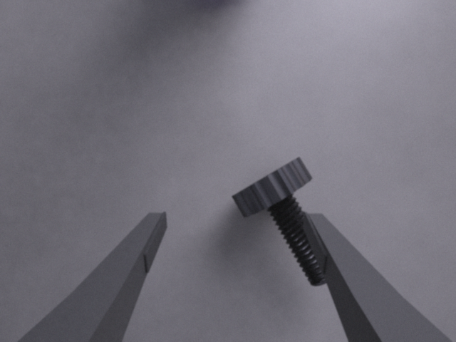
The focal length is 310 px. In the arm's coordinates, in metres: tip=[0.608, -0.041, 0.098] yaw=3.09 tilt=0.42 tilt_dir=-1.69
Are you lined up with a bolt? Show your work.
Bolt: pixel (283, 211)
Spot straight below the gripper: (231, 211)
Error right in the image ~ 0.030 m
Error up in the image ~ 0.002 m
Image right, in the arm's axes = (cos(yaw), sin(yaw)) = (cos(3.09), sin(3.09)) = (-0.999, 0.052)
Image up, in the arm's axes = (-sin(yaw), cos(yaw)) = (-0.052, -0.999)
Move = error right * image right + error up * image up = 0.030 * (-0.999, 0.052) + 0.002 * (-0.052, -0.999) = (-0.030, 0.000) m
Target = tip + move = (0.608, -0.041) + (-0.030, 0.000) = (0.578, -0.041) m
Distance to move = sqrt((-0.030)**2 + 0.000**2) = 0.030 m
Lined up (within 0.02 m)? 0.030 >= 0.02, so no
